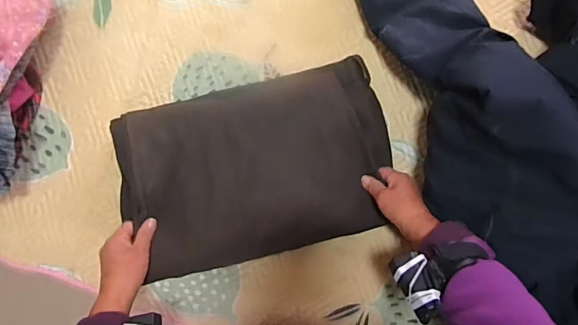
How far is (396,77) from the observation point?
67.2 centimetres

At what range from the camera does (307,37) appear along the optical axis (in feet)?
2.236

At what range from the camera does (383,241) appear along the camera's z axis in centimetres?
64.0

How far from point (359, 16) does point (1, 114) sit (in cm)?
52.7

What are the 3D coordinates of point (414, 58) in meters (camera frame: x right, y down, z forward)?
(0.169, -0.140, 0.574)

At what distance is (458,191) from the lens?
1.759 ft

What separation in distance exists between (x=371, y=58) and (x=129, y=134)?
1.241 feet

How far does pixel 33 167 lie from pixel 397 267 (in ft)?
1.769

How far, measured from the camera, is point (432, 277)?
0.472m

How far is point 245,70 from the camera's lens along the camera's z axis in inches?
26.45

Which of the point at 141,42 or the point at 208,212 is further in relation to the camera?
the point at 141,42

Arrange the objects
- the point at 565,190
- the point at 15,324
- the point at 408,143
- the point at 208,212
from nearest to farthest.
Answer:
1. the point at 565,190
2. the point at 208,212
3. the point at 408,143
4. the point at 15,324

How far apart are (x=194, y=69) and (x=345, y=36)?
9.59 inches

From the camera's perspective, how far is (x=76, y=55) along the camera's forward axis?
659 mm

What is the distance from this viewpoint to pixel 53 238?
616 millimetres

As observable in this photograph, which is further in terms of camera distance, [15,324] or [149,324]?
[15,324]

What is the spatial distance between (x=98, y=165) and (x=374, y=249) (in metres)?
0.431

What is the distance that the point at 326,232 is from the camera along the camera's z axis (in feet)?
2.032

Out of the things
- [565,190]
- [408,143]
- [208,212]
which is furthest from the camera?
[408,143]

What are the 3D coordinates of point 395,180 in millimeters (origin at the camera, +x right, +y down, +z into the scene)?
(146, 25, 582)

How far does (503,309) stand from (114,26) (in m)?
0.649

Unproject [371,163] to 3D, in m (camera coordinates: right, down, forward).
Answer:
(0.121, 0.002, 0.625)
